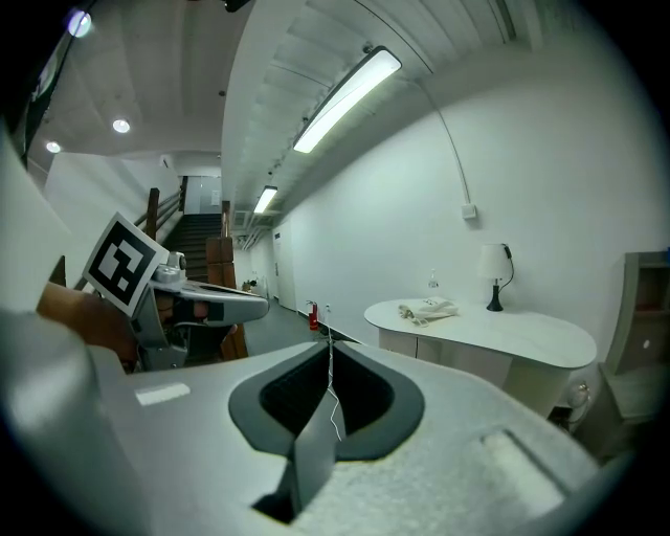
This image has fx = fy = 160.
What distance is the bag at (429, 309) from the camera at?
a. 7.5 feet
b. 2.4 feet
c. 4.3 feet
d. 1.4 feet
b
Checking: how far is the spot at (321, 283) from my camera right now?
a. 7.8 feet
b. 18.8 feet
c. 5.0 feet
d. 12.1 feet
a
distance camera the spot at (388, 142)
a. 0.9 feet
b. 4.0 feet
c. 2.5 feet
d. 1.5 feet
b
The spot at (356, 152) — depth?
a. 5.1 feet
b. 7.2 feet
a
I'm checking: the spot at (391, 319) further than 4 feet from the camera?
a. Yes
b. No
b
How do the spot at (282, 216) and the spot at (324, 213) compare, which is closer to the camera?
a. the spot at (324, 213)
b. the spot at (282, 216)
a
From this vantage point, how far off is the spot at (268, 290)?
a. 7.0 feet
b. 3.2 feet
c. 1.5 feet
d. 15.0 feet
d
